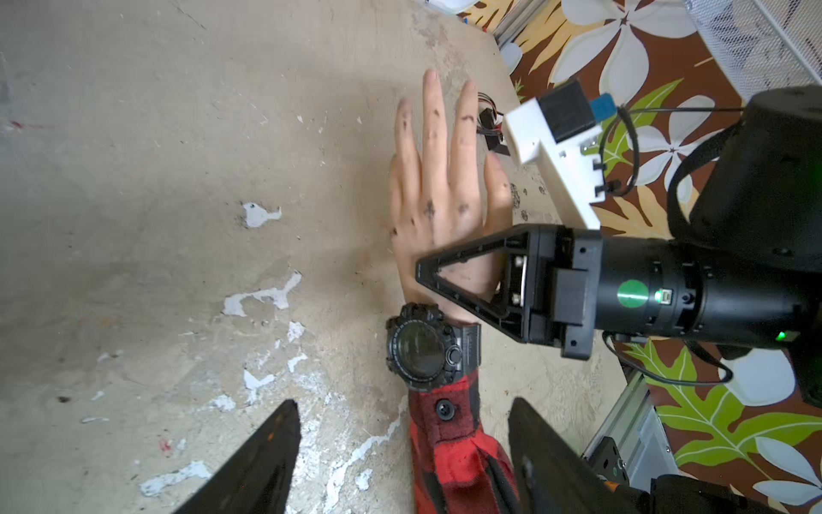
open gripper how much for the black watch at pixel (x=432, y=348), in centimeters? 6.7 cm
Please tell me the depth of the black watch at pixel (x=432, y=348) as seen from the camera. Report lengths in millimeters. 201 mm
